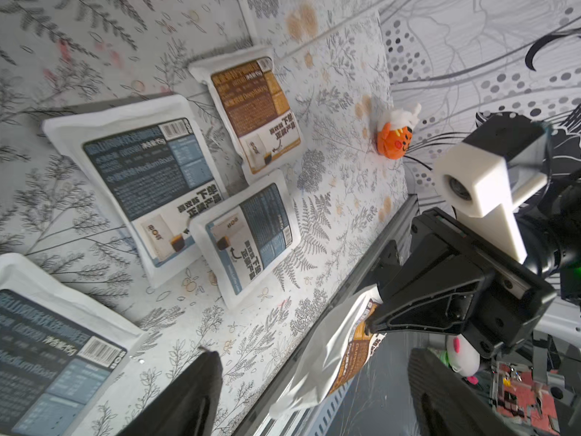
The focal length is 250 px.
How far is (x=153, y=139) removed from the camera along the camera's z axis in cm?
20.3

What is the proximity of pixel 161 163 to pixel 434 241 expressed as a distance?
220 millimetres

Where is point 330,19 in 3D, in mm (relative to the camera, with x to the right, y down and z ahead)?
(66, -295, 391)

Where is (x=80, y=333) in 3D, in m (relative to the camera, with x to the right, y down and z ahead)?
(-0.133, 0.069, 0.171)

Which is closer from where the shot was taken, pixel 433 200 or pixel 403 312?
pixel 403 312

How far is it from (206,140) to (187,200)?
0.06 metres

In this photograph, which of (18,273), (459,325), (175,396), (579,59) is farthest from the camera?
(579,59)

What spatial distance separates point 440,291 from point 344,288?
0.876 ft

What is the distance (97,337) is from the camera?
0.18 metres

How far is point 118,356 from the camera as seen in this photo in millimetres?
186

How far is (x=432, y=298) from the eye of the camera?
16.2 cm

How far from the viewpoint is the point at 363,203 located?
1.532 feet

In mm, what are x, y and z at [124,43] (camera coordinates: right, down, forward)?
(-124, -123, 200)

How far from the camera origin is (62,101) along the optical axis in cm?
17.6

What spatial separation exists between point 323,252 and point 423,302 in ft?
0.71

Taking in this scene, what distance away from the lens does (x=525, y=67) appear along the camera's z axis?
451 millimetres

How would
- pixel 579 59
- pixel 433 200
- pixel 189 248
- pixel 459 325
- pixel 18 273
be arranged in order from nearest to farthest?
pixel 18 273
pixel 459 325
pixel 189 248
pixel 579 59
pixel 433 200

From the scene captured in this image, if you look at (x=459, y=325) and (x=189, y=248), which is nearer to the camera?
(x=459, y=325)

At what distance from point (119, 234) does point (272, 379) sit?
0.23 m

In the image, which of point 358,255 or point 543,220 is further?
point 358,255

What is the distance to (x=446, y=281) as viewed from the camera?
15.9cm

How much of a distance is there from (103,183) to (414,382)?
209 millimetres

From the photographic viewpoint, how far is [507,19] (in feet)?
1.44
